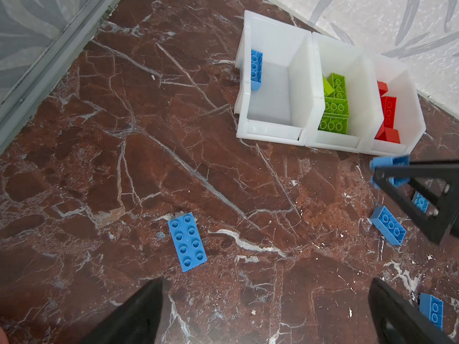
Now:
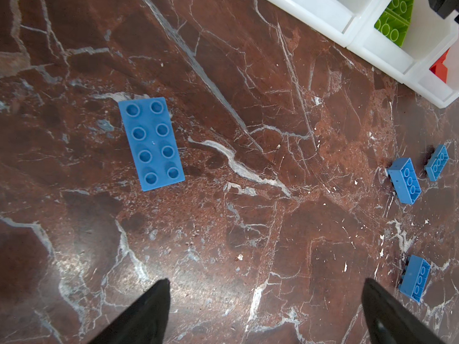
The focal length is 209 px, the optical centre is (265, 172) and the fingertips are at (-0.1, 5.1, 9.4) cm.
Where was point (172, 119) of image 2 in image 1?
[197, 222]
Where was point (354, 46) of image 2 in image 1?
[309, 144]
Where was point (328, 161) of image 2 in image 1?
[312, 223]
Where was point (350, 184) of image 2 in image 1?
[337, 237]
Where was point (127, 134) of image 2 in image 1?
[172, 238]
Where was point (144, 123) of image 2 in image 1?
[181, 230]
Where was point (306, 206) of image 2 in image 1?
[301, 263]
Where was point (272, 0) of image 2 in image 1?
[248, 137]
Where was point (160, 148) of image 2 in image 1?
[191, 242]
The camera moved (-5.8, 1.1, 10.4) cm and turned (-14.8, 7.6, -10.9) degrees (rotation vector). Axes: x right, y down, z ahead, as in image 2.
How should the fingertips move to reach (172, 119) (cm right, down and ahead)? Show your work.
In image 1: (197, 222)
Lens distortion: small, but non-square pixels can throw off triangulation
Depth by eye ≈ 18.4 cm
Right of the camera ≈ -8.2 cm
Down from the camera ≈ -4.4 cm
Offset = (right, down, depth) − fingertips = (-8.2, -4.4, 18.4) − (-0.1, 5.1, 9.4) = (-8.1, -9.5, 9.0) cm
Between the fingers? no
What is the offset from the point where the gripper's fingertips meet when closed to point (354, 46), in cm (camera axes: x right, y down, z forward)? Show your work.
In image 1: (309, 144)
Lens distortion: small
Without the rotation = (309, 144) rotated by (14.8, -7.6, 10.9) degrees = (293, 94)
Shift in x = 293 − 354 = -61 px
Pixels from centre = 293 − 265 = 28 px
Depth = (focal length × move right − pixels from centre × move ahead) / shift = (209 × (-5.8) − 28 × 10.4) / (-61) = (-1212.2 − 291.2) / (-61) = -1503.4 / (-61) = 24.6 cm
Right of the camera ≈ 10.5 cm
Down from the camera ≈ -13.9 cm
Offset = (right, down, depth) − fingertips = (10.5, -13.9, 24.6) − (-0.1, 5.1, 9.4) = (10.6, -19.0, 15.2) cm
Between the fingers? no
